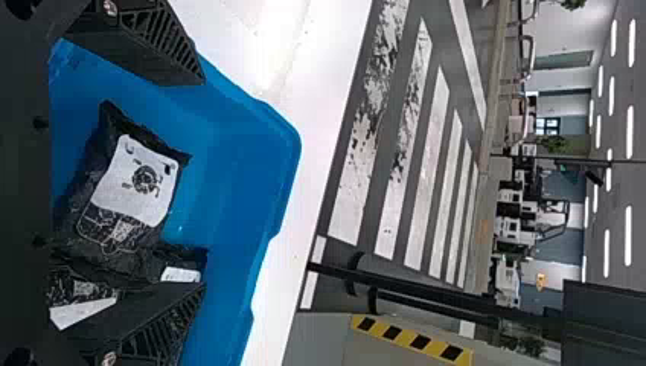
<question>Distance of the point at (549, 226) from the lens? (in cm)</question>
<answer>995.3 cm</answer>
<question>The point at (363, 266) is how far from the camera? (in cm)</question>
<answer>237.8 cm</answer>
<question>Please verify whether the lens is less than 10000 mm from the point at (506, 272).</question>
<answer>yes</answer>
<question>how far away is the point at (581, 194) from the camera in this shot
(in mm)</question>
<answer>9497 mm</answer>
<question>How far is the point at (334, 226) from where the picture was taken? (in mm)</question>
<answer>2063 mm</answer>
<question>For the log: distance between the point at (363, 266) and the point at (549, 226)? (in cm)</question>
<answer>997.5 cm</answer>
